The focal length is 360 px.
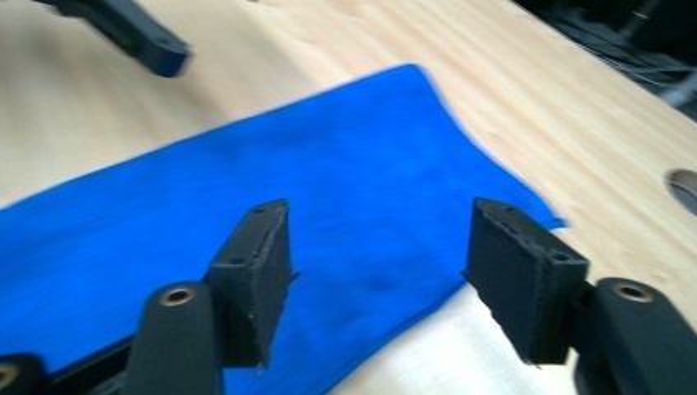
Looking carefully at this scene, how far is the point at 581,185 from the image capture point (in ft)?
0.828

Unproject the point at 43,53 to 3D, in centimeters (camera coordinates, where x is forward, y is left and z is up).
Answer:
(25.6, 21.9, 10.3)

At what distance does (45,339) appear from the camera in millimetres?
155

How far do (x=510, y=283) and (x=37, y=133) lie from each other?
27.1 cm

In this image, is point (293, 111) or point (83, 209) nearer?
point (83, 209)

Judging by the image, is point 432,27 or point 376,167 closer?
point 376,167

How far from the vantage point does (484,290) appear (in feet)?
0.302

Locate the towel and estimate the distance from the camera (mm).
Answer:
(272,190), 214 mm

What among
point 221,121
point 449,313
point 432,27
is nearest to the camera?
point 449,313

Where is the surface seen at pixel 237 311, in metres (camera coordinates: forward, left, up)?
(0.069, 0.021, -0.022)

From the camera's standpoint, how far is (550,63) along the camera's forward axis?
0.336 m

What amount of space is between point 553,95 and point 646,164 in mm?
89

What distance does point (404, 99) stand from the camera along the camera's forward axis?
0.269 m

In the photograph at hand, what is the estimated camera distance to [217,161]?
8.71 inches

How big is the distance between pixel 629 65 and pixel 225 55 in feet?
6.358

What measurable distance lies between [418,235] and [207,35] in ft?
0.766

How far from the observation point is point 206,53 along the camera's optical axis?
279 millimetres

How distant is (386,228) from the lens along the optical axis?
0.210 meters
